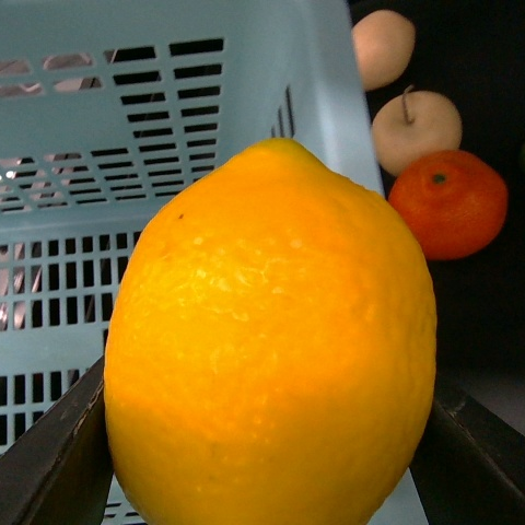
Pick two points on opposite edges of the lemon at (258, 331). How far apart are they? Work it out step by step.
Physical size ≈ 5.8 cm
Opposite edges: (109, 331), (434, 331)
Size in the image = 434 − 109 = 325 px
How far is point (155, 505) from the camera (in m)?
0.072
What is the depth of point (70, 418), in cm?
7.2
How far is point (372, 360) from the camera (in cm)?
6.5
